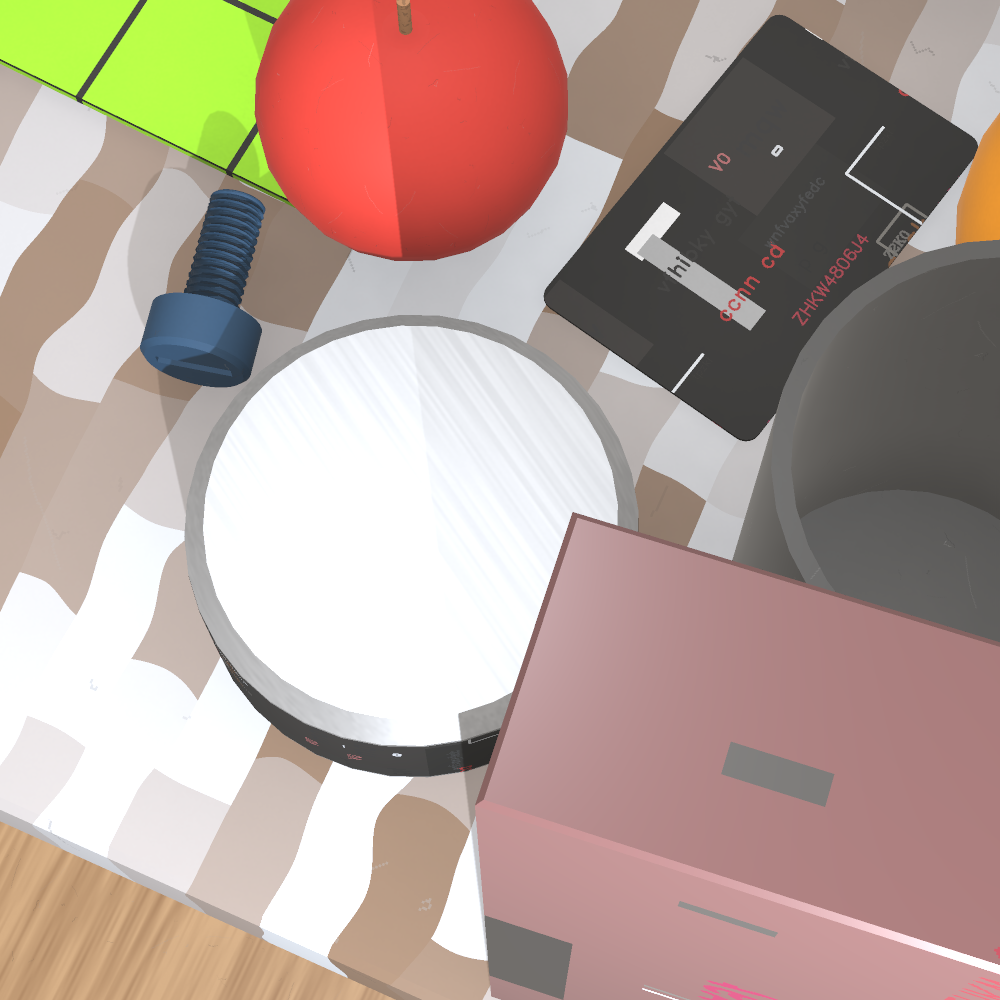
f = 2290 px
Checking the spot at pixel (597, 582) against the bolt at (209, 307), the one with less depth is the spot at pixel (597, 582).
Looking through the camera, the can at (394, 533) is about forty-two centimetres away.
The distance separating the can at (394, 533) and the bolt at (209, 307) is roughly six centimetres.
